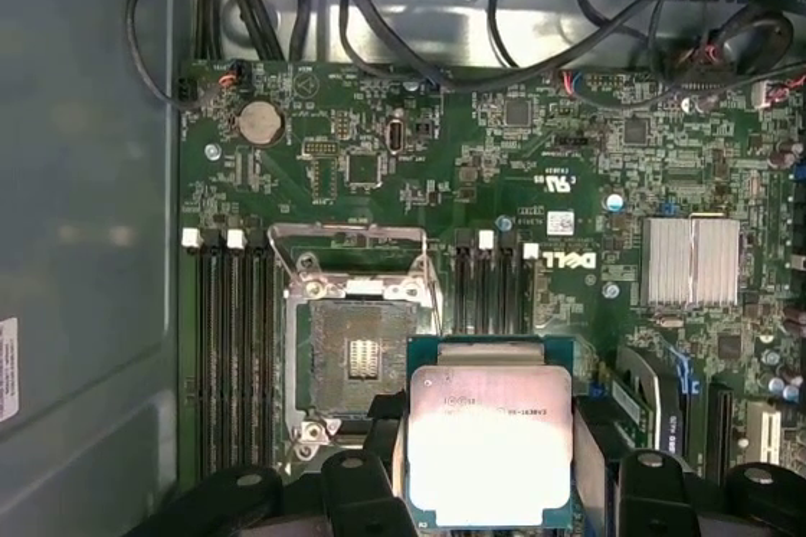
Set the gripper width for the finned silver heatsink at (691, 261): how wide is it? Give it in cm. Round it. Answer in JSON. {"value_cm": 5}
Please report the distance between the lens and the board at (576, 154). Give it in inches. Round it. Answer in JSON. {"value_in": 11}
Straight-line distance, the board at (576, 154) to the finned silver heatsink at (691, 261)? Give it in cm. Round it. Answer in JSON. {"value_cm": 8}
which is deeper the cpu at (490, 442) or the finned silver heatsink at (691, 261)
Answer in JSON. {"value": "finned silver heatsink"}
